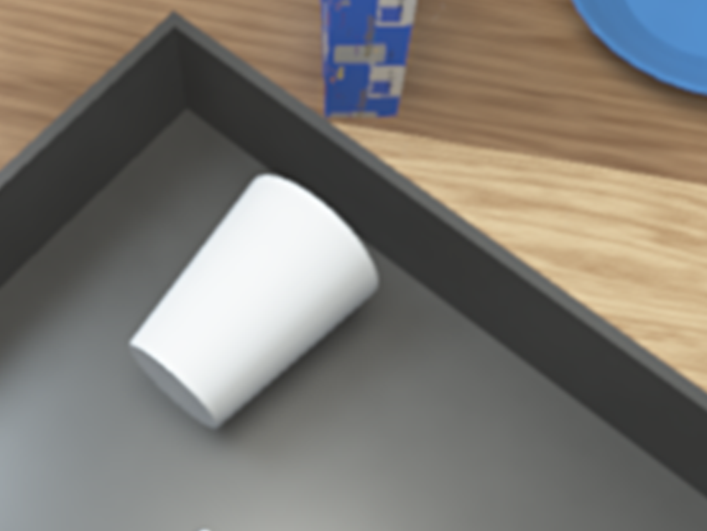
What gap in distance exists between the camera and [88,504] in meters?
0.491

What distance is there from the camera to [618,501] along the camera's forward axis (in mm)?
507

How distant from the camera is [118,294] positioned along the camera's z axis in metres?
0.533

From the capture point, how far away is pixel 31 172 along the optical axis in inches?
19.22

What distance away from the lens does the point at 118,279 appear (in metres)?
0.536

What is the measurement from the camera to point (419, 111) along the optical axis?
589 millimetres

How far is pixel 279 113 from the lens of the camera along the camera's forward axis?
1.667ft

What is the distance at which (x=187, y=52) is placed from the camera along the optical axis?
52.5cm
